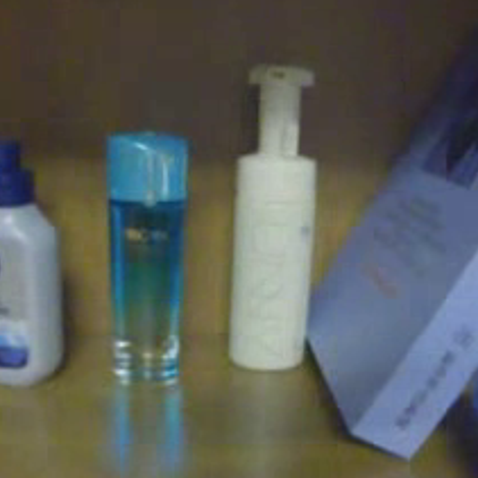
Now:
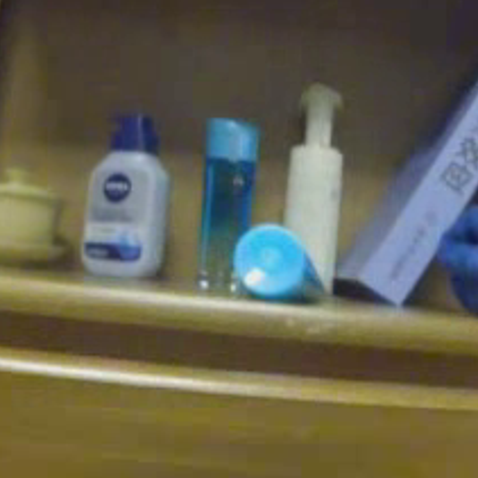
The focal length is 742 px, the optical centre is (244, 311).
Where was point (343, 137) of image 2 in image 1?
[314, 133]
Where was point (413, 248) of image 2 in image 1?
[434, 381]
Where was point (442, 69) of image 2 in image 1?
[455, 3]
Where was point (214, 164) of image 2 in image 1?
[121, 207]
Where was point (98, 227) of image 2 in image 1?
out of view
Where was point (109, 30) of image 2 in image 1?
out of view
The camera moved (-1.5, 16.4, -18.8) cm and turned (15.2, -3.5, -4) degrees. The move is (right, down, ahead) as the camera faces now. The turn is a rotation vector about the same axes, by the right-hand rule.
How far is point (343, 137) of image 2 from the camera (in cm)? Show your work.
Match in image 1: (314, 133)
Lens distortion: too large to triangulate
Depth by eye ≈ 63.0 cm
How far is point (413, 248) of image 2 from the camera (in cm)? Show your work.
Match in image 1: (434, 381)
Lens distortion: too large to triangulate
Depth by eye ≈ 46.4 cm
